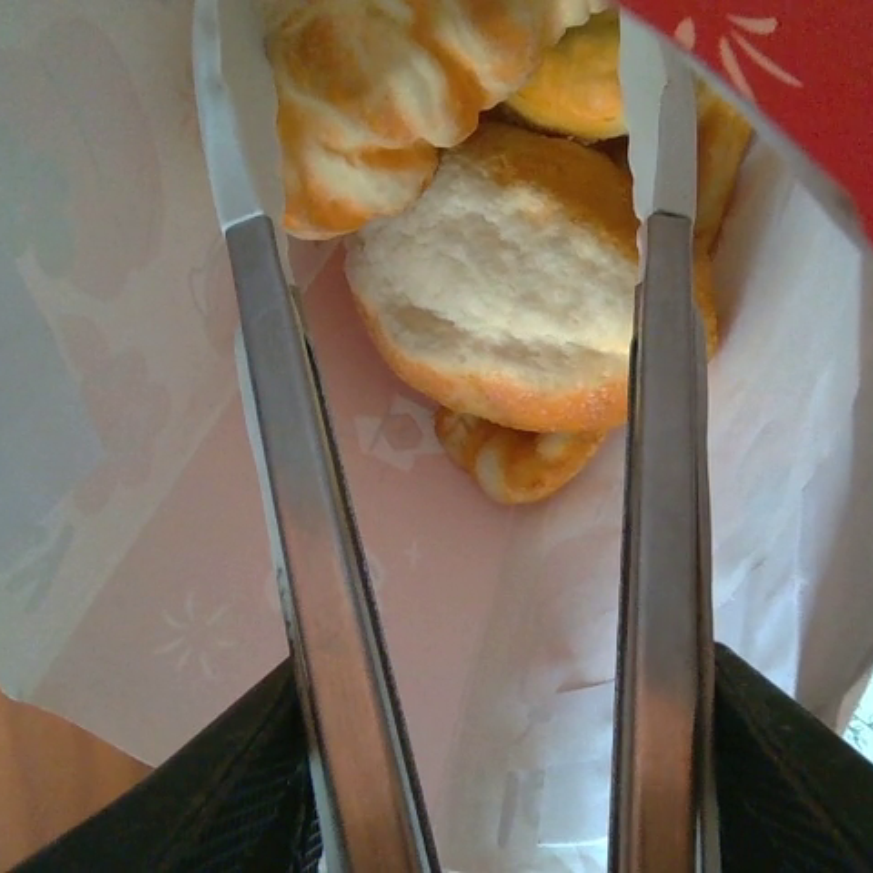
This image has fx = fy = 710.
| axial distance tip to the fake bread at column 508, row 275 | 11.7 cm. |
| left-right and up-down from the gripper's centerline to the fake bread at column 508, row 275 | 0.2 cm right, then 2.7 cm up. |
